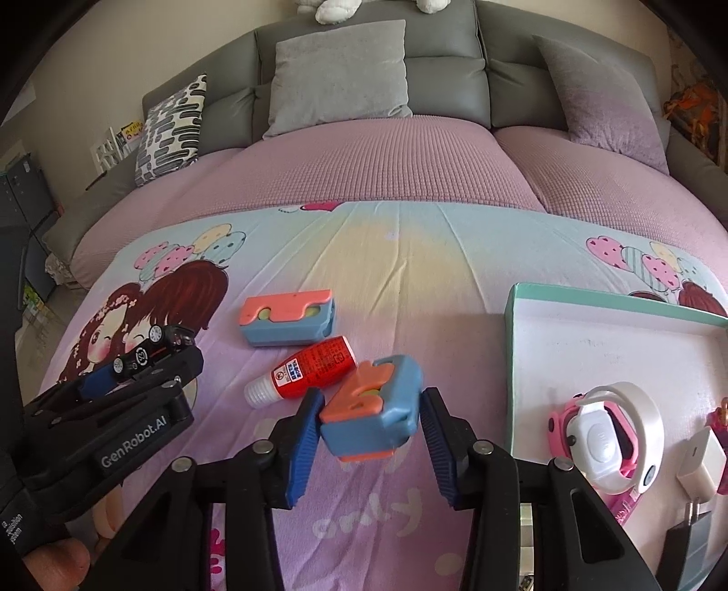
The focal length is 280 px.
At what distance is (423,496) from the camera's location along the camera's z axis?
12.6cm

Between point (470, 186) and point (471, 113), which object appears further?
point (471, 113)

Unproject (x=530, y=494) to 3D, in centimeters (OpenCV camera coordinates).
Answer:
(4.8, 5.2, 6.1)

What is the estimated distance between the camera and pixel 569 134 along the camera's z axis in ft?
1.46

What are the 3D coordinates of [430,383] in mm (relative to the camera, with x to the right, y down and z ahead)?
(37, 37, 164)

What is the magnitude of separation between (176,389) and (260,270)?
0.574ft

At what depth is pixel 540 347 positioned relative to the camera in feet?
0.52

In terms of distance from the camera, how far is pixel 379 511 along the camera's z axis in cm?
12.4

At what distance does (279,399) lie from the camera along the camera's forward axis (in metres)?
0.17

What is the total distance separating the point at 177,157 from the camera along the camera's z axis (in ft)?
2.24

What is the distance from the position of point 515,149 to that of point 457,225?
1.502ft

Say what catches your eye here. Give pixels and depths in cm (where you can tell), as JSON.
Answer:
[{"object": "pink-and-white watch", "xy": [605, 432]}, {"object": "orange-and-blue block", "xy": [371, 409], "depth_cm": 9.4}, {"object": "white cap", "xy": [262, 391], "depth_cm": 16.4}, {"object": "white charger", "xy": [700, 458]}]

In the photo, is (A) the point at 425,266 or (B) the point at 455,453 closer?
(B) the point at 455,453

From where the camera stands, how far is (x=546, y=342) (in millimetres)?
161

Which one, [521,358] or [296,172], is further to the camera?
[296,172]

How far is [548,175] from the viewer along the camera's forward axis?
36.0 cm

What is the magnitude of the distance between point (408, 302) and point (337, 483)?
13.0 cm

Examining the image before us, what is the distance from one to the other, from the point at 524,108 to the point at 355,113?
489mm
